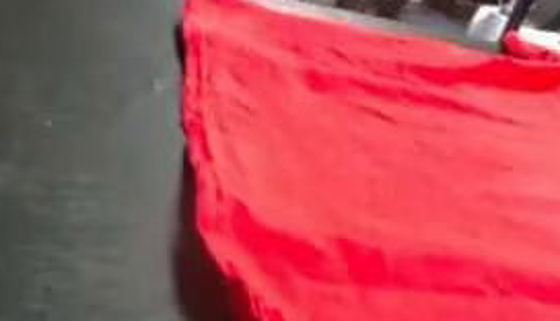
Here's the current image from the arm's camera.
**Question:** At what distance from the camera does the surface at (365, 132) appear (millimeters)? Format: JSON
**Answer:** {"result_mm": 428}

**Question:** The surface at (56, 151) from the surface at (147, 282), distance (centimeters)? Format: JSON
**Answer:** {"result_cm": 10}

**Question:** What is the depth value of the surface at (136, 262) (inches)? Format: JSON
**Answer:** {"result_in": 11}

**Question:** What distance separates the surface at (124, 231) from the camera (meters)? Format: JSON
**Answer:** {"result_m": 0.29}

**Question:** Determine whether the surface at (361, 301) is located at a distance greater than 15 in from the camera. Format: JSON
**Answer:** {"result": false}

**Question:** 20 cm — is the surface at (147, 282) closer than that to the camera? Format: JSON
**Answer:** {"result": false}

